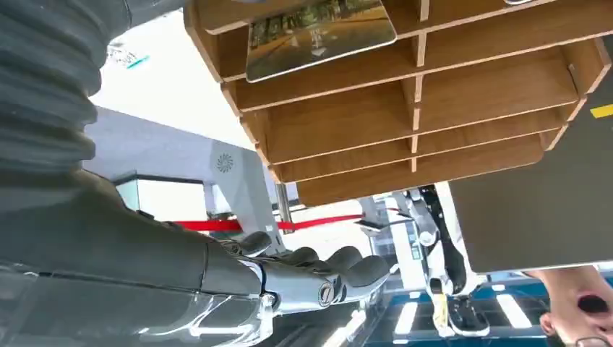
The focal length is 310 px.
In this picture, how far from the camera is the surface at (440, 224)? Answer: Approximately 74 inches.
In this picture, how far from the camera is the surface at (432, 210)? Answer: Approximately 75 inches.
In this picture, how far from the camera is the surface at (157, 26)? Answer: Approximately 7 inches.
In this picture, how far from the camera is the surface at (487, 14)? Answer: Approximately 6 inches.
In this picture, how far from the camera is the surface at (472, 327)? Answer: Approximately 74 inches.
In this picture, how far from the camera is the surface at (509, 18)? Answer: Approximately 7 inches.
